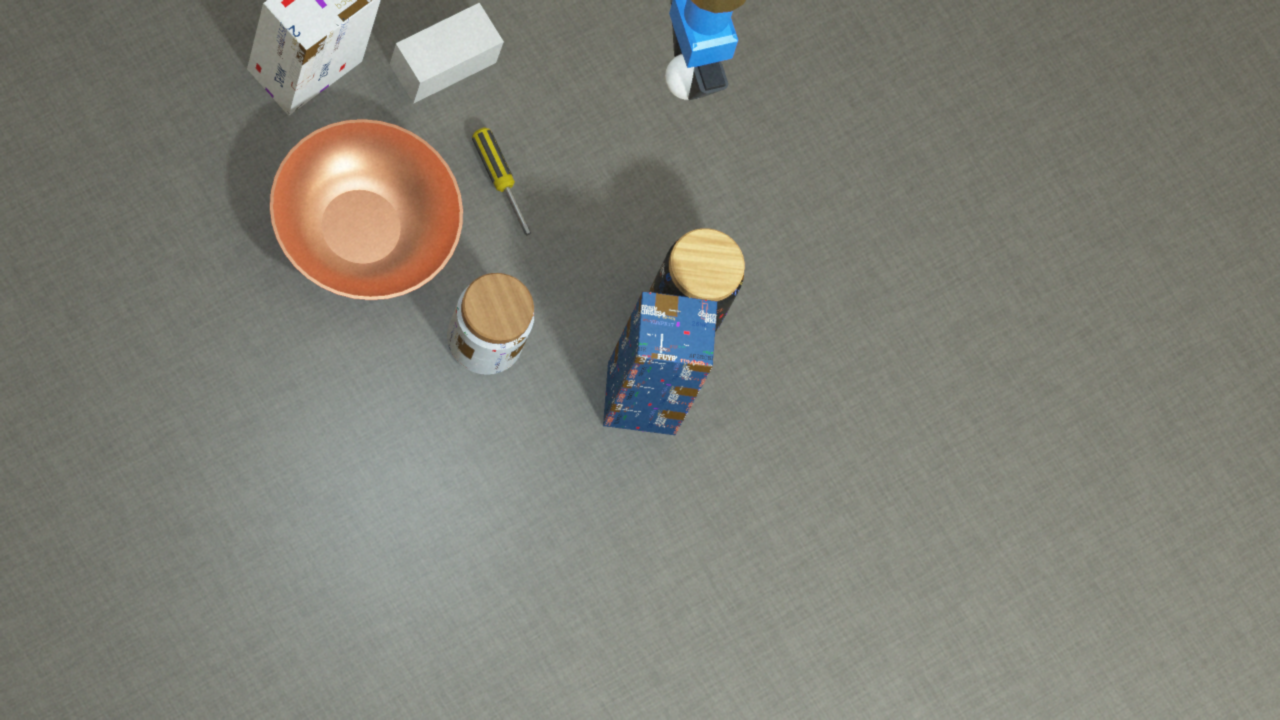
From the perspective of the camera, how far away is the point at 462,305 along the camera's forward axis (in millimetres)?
4652

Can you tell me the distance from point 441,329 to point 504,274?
0.357 feet

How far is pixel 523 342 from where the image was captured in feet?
15.364

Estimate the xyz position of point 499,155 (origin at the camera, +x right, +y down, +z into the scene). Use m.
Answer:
(-0.138, -0.201, 4.792)

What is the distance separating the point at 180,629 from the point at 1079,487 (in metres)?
0.901

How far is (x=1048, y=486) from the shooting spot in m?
4.794

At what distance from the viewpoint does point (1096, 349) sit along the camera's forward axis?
15.926ft

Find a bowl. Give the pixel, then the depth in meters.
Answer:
(366,209), 4.766 meters

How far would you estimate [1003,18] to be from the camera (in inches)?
195.43

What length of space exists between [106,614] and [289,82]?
55.4 cm

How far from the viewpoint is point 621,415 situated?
4.702 meters

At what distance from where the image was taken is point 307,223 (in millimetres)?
4747

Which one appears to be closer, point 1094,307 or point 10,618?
point 10,618

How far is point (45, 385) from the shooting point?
183.08 inches

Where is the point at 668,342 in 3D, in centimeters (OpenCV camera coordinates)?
(2.7, -1.6, 456.4)

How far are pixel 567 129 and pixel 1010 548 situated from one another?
23.79 inches

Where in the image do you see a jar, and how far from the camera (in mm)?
[703,269], 4678 mm
